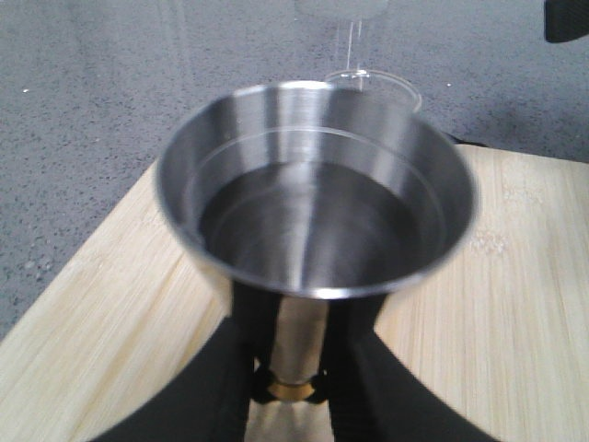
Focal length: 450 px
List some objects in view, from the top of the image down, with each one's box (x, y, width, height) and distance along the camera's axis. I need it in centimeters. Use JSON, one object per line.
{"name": "clear wine glass", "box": [297, 0, 125, 112], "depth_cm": 46.1}
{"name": "wooden cutting board", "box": [0, 146, 589, 296], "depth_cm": 18.7}

